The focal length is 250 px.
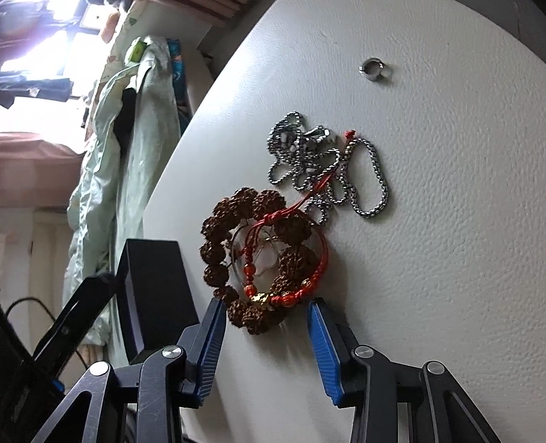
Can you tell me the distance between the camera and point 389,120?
0.320ft

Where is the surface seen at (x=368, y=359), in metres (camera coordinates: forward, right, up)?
(0.068, 0.032, -0.045)

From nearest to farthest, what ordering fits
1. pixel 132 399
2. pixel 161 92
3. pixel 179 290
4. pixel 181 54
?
pixel 132 399 → pixel 179 290 → pixel 161 92 → pixel 181 54

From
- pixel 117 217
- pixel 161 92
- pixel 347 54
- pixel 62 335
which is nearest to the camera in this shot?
pixel 62 335

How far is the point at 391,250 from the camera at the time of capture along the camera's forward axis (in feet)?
0.311

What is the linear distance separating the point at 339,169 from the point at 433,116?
0.053 metres

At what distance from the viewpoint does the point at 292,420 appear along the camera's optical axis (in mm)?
116

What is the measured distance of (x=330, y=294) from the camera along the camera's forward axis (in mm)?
115

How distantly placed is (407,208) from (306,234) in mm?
50

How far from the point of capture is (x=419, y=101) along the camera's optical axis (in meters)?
0.086

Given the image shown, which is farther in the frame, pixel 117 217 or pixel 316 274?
pixel 117 217

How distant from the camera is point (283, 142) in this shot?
0.136 meters

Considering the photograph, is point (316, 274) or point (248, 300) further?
point (248, 300)

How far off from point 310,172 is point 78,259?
1.418 metres

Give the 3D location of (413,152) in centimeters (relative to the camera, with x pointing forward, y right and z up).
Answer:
(8.9, 5.8, 3.0)

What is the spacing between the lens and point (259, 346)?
14.7 cm

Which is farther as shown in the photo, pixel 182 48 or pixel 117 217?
pixel 182 48

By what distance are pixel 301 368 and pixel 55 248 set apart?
2568 mm

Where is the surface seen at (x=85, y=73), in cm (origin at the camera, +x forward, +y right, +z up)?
(154.9, -174.8, 148.0)

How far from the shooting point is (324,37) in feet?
0.412

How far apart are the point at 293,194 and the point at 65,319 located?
148 mm

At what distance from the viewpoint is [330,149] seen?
0.394ft

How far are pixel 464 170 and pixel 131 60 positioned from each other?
1312mm
